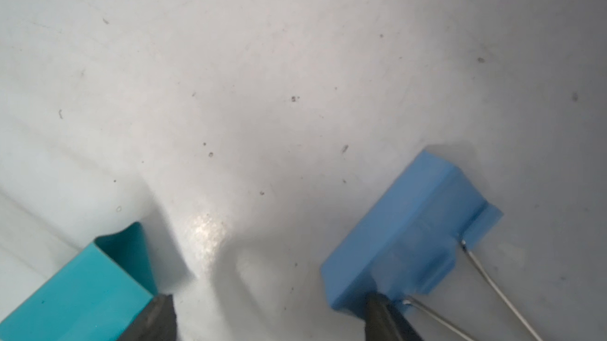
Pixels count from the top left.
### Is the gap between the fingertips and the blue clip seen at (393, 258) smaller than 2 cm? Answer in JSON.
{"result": false}

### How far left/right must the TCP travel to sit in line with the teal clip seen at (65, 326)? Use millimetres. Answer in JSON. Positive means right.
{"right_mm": -70}

